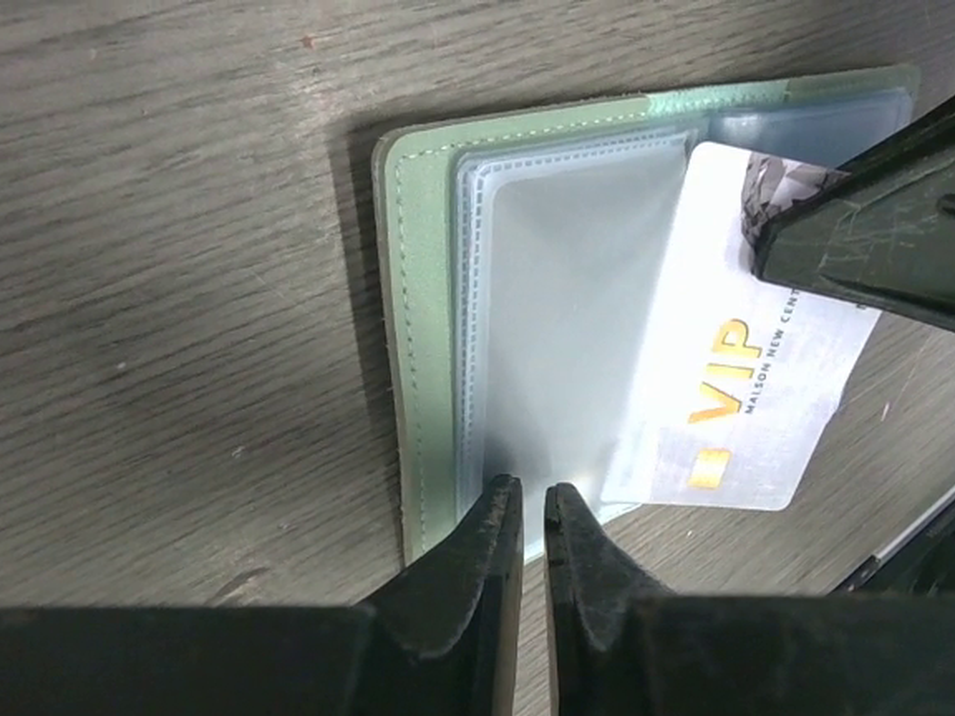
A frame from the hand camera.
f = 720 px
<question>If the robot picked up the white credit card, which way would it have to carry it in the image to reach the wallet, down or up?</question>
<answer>Up.</answer>
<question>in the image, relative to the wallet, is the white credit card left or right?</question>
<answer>Right.</answer>
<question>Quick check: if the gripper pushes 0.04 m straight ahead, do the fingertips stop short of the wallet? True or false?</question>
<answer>False.</answer>
